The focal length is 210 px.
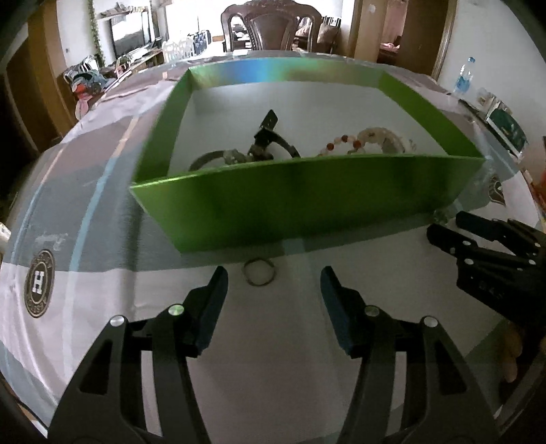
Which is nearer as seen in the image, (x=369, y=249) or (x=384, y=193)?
(x=384, y=193)

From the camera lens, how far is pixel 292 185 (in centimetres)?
10.3

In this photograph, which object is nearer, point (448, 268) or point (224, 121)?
point (448, 268)

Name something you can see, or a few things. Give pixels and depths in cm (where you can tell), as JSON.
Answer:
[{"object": "watch", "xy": [269, 142], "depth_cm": 19.3}, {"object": "thin ring", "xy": [258, 272]}, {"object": "beads", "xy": [344, 143], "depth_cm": 19.2}, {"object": "green box", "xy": [300, 202], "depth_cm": 11.6}]

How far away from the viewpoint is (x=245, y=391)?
92 millimetres

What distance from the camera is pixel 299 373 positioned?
0.10 m

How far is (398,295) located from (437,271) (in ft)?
0.17

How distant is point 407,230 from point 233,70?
0.861ft

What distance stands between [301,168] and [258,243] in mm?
72

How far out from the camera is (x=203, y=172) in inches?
3.41

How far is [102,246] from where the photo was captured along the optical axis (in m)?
0.14

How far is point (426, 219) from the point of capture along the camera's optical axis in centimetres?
16.6

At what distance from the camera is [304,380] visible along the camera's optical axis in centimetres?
9.7

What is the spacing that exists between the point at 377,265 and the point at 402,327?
0.275 feet

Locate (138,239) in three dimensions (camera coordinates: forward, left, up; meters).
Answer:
(0.148, 0.112, -0.020)

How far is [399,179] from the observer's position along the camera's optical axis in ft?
0.38

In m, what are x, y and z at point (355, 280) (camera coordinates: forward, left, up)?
(0.135, -0.058, -0.045)

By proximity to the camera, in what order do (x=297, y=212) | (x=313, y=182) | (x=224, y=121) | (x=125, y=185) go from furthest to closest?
(x=224, y=121), (x=125, y=185), (x=297, y=212), (x=313, y=182)
